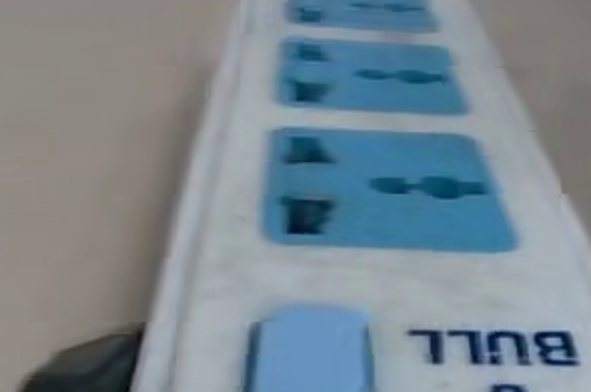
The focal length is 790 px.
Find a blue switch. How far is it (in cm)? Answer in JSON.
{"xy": [309, 379], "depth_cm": 7.8}
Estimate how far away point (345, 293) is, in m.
0.095
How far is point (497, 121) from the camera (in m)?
0.138
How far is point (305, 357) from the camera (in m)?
0.081
